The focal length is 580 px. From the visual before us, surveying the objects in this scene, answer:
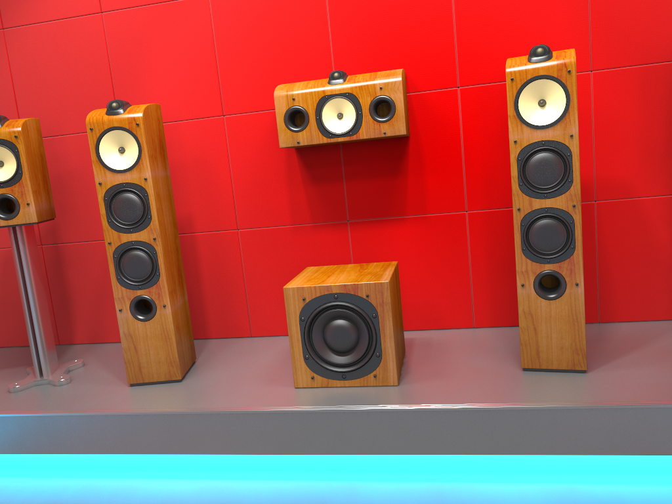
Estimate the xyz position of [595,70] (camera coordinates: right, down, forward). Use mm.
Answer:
(993, -694, 2227)

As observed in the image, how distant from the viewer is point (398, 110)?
7.09 ft

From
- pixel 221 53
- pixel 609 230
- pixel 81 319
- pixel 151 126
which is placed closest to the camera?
pixel 151 126

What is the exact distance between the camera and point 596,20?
86.5 inches

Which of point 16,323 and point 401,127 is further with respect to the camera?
point 16,323

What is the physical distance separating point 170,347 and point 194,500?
1.85 feet

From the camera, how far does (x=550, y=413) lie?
1.68 metres

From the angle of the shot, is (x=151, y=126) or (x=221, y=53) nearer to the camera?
(x=151, y=126)

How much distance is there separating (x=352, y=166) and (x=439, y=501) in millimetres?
1347

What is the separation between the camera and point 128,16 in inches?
99.6

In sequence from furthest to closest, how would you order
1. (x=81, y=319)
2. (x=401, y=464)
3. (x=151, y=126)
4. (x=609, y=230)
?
(x=81, y=319), (x=609, y=230), (x=151, y=126), (x=401, y=464)

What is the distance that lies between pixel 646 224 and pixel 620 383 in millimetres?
794

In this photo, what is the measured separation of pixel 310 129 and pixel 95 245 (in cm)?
124

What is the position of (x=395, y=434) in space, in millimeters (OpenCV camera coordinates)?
(182, 560, 1782)

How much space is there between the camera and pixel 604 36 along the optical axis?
220cm

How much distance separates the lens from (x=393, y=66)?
236 cm

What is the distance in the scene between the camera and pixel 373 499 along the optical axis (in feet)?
5.72

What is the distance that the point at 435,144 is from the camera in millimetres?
2381

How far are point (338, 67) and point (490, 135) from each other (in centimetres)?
68

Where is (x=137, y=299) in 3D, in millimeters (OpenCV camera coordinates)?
(-727, 174, 2133)

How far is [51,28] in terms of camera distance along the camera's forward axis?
2604 millimetres

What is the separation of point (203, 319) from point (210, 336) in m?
0.09

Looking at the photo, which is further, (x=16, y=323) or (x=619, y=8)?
(x=16, y=323)
